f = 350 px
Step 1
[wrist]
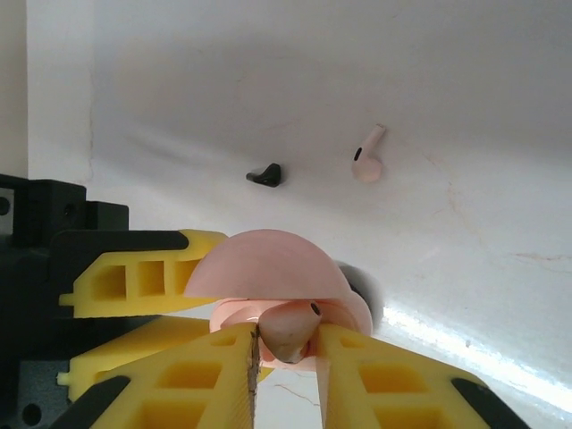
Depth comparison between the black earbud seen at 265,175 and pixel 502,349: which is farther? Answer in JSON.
{"estimate": "black earbud seen at 265,175"}
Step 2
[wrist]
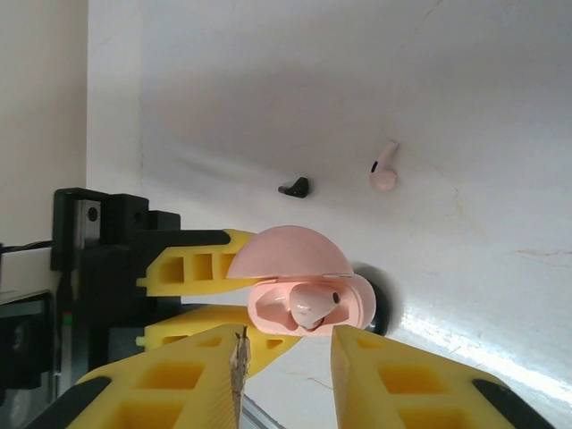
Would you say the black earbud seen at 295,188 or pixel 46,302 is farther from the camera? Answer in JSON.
{"estimate": "black earbud seen at 295,188"}
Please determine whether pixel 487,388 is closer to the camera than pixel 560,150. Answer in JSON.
{"estimate": true}
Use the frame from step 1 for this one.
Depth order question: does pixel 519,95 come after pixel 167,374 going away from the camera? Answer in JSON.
{"estimate": true}
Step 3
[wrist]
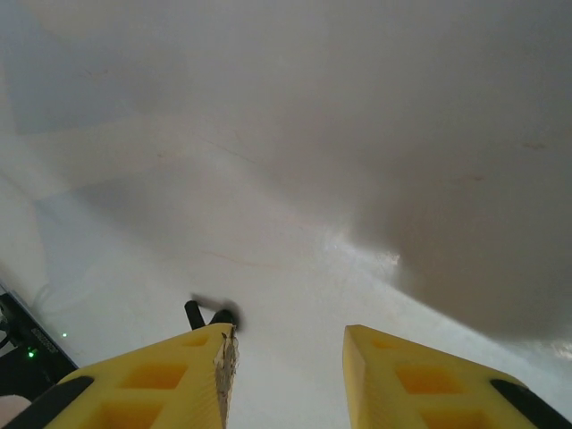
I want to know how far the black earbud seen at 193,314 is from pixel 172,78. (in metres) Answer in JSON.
{"estimate_m": 0.102}
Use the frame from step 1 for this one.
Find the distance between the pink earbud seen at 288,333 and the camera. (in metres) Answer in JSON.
{"estimate_m": 0.083}
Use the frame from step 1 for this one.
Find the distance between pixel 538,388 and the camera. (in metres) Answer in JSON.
{"estimate_m": 0.165}
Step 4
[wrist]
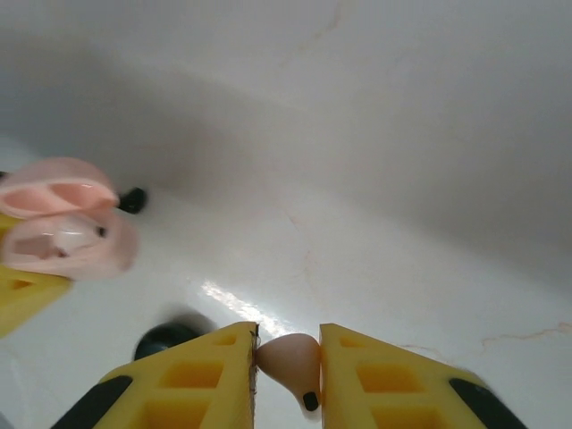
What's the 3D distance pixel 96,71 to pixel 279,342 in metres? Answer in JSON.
{"estimate_m": 0.228}
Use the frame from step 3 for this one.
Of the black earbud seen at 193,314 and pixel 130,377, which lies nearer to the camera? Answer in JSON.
{"estimate": "pixel 130,377"}
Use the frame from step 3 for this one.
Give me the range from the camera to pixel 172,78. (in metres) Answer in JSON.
{"estimate_m": 0.125}
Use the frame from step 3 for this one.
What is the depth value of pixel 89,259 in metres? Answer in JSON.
{"estimate_m": 0.228}
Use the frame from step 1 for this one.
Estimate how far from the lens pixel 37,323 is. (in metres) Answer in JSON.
{"estimate_m": 0.112}
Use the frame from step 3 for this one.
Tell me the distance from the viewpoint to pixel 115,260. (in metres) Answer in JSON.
{"estimate_m": 0.205}
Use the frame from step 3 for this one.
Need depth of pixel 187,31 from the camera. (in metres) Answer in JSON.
{"estimate_m": 0.113}
